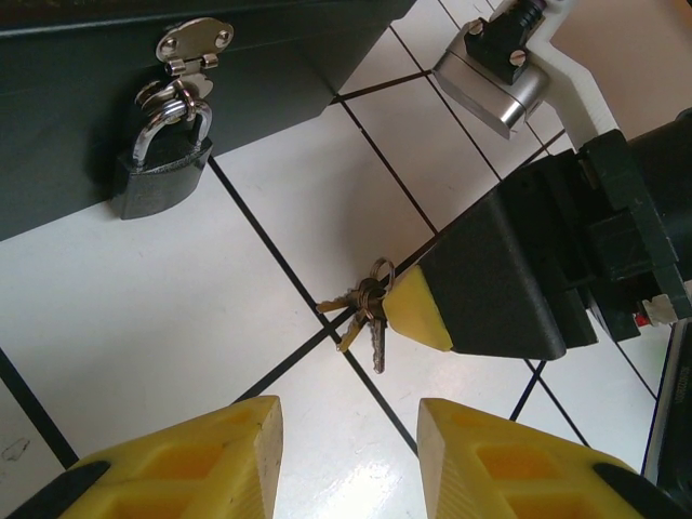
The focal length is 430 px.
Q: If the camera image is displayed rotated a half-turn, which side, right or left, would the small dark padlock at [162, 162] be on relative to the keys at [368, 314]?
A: Right
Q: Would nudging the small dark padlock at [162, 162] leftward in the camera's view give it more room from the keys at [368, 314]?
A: Yes
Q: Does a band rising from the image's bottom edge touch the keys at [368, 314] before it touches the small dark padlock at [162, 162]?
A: Yes
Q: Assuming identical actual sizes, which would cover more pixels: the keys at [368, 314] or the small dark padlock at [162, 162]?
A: The small dark padlock
